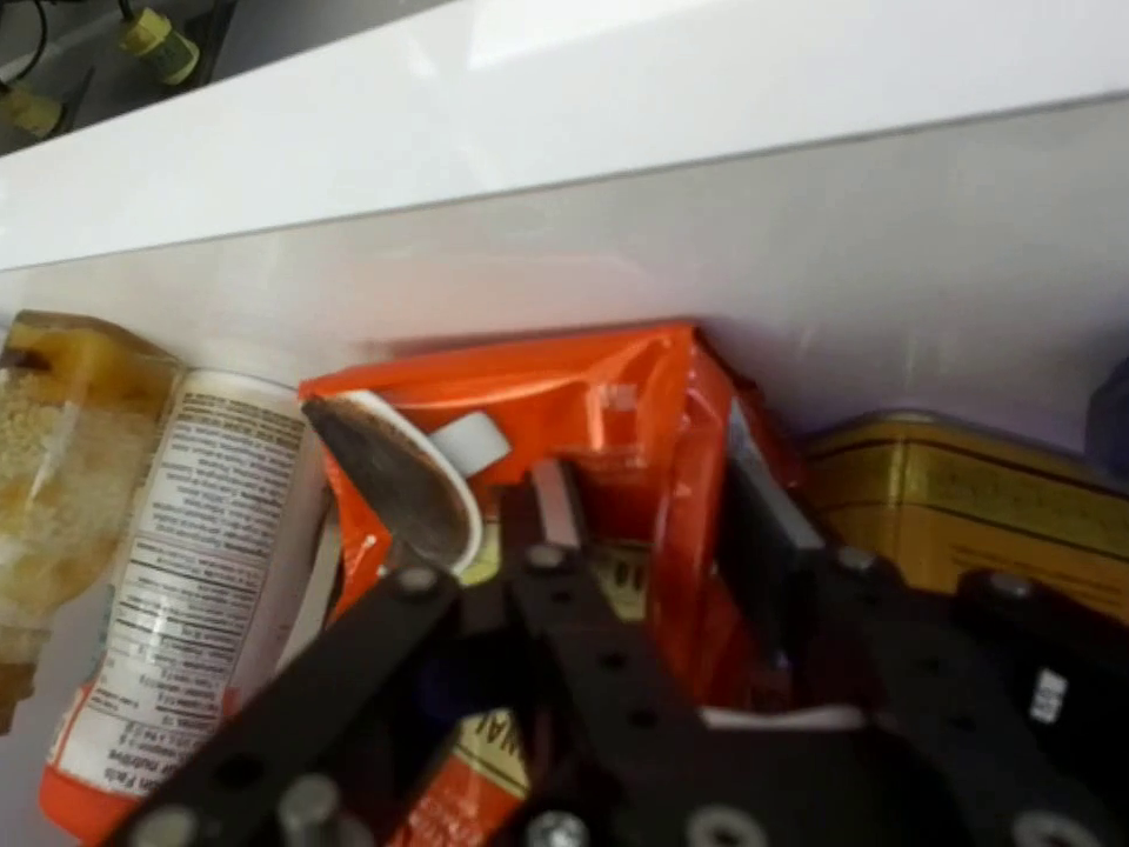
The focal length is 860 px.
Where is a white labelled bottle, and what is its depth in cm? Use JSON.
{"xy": [205, 541], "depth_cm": 25.8}
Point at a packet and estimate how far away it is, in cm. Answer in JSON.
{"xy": [512, 381], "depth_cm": 16.9}
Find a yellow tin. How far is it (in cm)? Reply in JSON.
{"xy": [980, 505], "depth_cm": 16.7}
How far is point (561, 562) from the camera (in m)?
0.126
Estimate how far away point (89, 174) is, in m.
0.208
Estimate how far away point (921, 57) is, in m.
0.092
